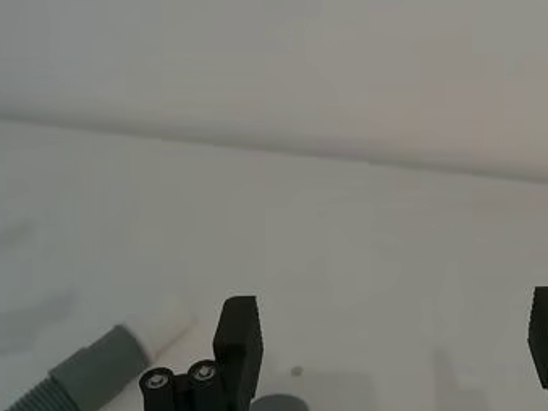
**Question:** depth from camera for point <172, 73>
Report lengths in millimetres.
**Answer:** 462

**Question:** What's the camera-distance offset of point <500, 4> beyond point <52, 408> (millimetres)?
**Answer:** 61

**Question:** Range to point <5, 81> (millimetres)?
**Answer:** 527

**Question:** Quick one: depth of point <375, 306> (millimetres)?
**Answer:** 325

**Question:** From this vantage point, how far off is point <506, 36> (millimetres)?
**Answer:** 356

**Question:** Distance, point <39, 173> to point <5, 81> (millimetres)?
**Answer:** 120

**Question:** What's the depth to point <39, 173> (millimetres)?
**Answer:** 448

